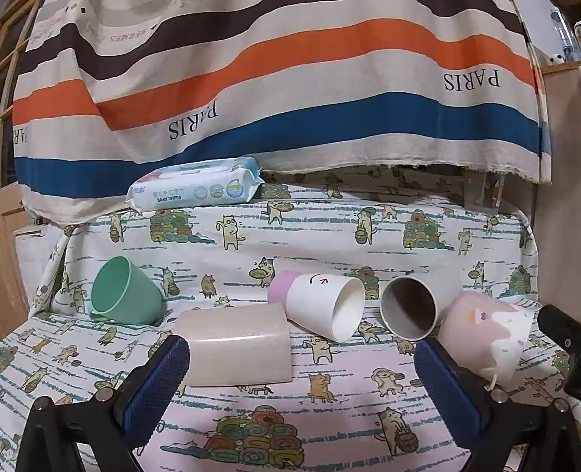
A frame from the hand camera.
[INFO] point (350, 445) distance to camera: 15.1 cm
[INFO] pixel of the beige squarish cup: (236, 346)
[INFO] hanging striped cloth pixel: (280, 71)
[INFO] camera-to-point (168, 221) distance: 37.5 cm
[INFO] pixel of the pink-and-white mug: (487, 335)
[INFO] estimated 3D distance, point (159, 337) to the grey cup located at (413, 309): 34.2 cm
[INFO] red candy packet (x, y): not in frame
